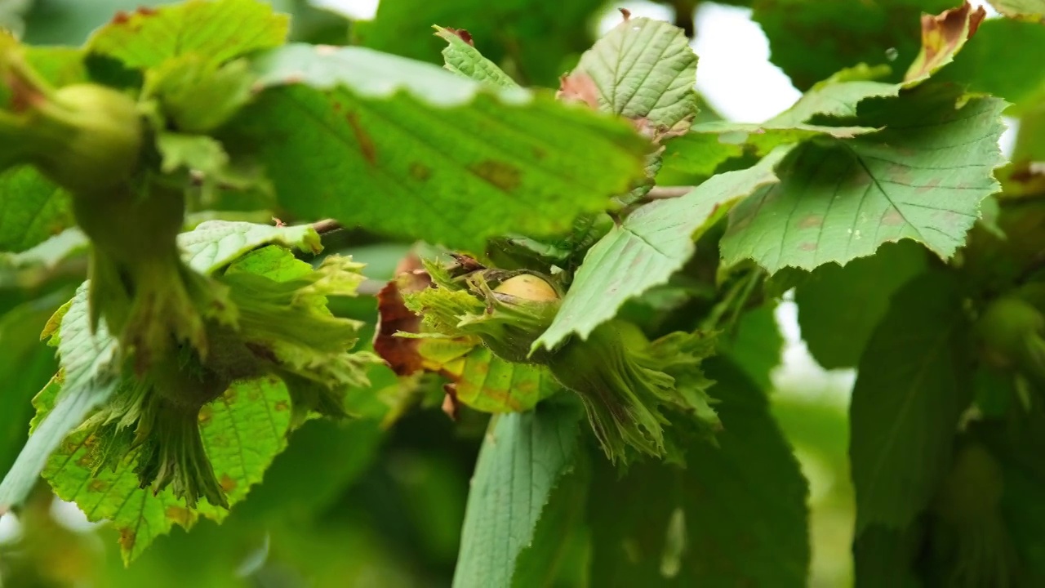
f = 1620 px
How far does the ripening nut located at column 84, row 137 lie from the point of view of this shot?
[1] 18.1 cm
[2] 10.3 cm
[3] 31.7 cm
3

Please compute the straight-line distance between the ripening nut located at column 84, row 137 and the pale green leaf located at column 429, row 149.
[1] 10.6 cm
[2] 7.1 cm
2

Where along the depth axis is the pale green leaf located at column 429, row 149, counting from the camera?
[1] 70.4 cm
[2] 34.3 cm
2

